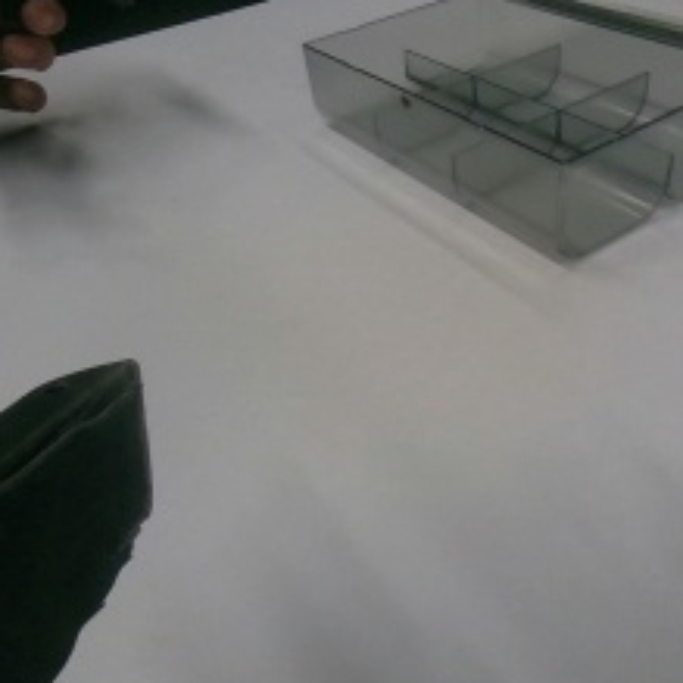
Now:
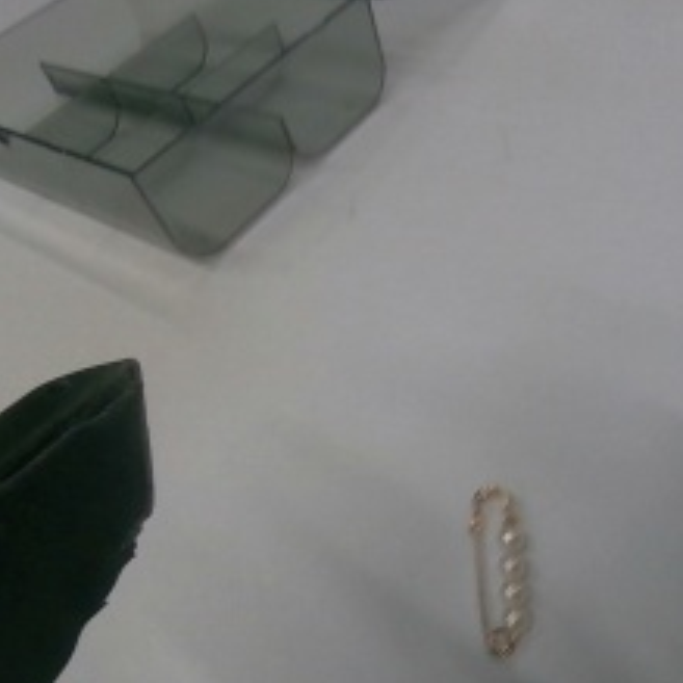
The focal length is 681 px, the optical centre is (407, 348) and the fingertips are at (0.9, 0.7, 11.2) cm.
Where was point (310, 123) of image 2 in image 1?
out of view
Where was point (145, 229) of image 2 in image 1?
[512, 216]
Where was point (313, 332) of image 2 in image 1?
out of view
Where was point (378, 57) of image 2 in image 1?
out of view
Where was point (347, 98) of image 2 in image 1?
out of view
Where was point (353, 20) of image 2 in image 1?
out of view
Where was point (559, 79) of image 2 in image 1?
out of view
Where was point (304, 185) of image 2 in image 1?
[663, 223]
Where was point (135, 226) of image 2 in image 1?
[499, 210]
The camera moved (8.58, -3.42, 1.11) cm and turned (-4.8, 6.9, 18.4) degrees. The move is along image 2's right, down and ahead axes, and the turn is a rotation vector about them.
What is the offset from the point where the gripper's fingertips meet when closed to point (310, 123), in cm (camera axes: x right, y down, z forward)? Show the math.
In image 1: out of view, so can't triangulate
Estimated depth ≈ 26.2 cm
Right of the camera = (x − centre x) × depth / focal length = (310 − 407) × 26.2 / 681 = -3.7 cm
Down from the camera = (y − centre y) × depth / focal length = (123 − 348) × 26.2 / 681 = -8.7 cm
From the fingertips = (right, down, depth) − fingertips = (-3.7, -8.7, 26.2) − (0.9, 0.7, 11.2) = (-4.6, -9.4, 15.0) cm
If I closed now, would that point be between the fingertips? no
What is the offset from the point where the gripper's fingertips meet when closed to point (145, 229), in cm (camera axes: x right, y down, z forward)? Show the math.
In image 1: (512, 216)
Lens distortion: small
With the camera's turn undone = (512, 216) rotated by (4.8, -6.9, -18.4) degrees = (375, 144)
Disparity in x = 375 − 145 = 230 px
Pixels from centre = 375 − 407 = -32 px
Depth = (focal length × move right − pixels from centre × move ahead) / disparity = (681 × 8.58 − (-32) × 1.11) / 230 = (5842.98 − (-35.52)) / 230 = 5878.5 / 230 = 25.6 cm
Right of the camera = (x − centre x) × depth / focal length = (145 − 407) × 25.6 / 681 = -9.8 cm
Down from the camera = (y − centre y) × depth / focal length = (229 − 348) × 25.6 / 681 = -4.5 cm
From the fingertips = (right, down, depth) − fingertips = (-9.8, -4.5, 25.6) − (0.9, 0.7, 11.2) = (-10.7, -5.2, 14.4) cm
If I closed now, would that point be between the fingertips? no
